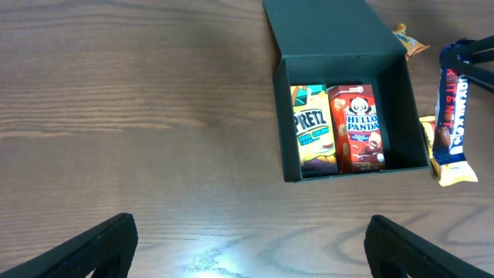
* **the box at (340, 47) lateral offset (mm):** right by 142
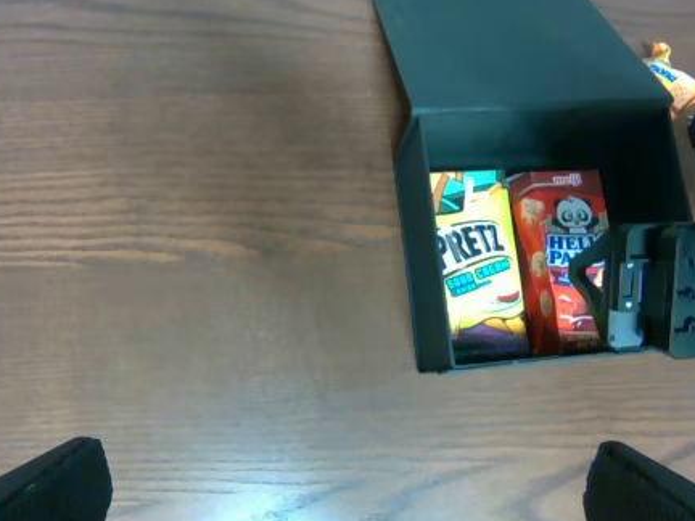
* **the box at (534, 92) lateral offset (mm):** right by 142
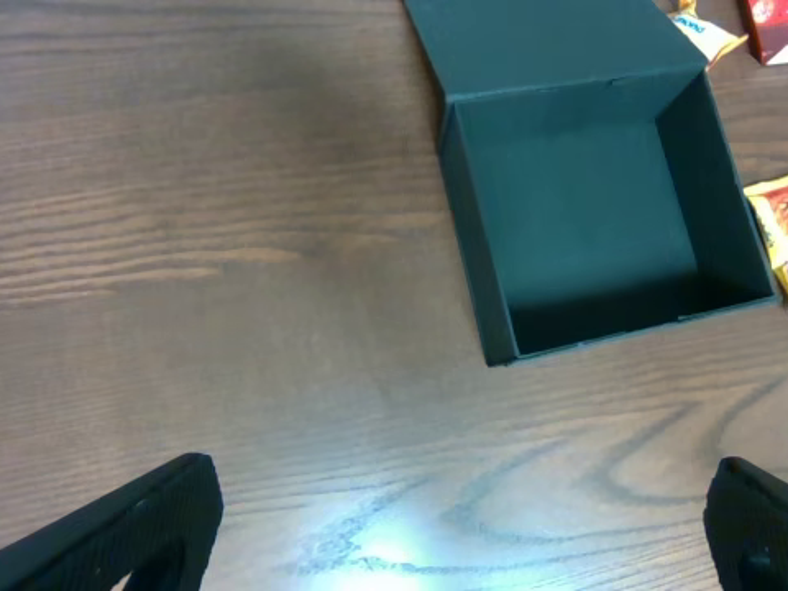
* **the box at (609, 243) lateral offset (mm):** right by 126
